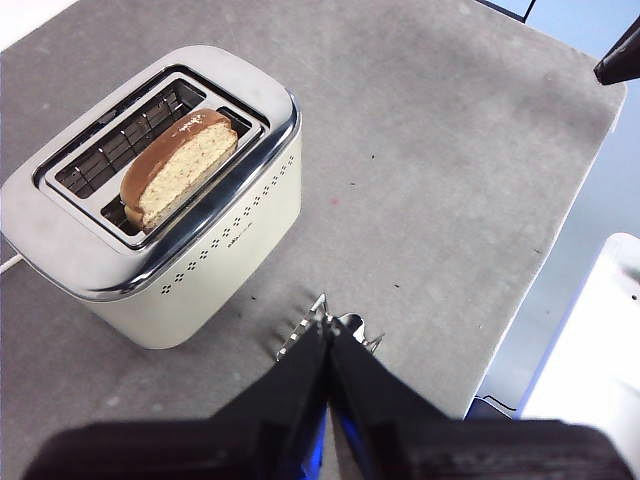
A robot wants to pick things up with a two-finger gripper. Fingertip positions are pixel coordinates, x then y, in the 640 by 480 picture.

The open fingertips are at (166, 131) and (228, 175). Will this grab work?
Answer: Yes

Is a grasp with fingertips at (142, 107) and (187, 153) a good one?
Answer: No

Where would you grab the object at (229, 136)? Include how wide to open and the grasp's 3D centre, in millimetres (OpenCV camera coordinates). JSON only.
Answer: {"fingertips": [[127, 160], [187, 210]], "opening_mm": 67, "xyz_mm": [-128, -42, 342]}

